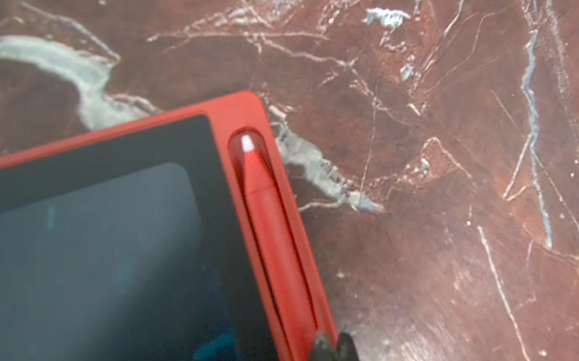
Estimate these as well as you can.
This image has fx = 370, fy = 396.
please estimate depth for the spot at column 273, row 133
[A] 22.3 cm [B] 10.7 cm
[B]
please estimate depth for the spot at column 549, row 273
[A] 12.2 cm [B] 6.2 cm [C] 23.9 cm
[A]
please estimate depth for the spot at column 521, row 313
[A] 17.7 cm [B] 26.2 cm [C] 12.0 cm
[C]
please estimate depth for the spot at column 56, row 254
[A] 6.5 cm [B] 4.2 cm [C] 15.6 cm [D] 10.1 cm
[D]
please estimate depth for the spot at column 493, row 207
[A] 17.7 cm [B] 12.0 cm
[B]
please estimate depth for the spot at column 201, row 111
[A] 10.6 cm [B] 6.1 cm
[A]
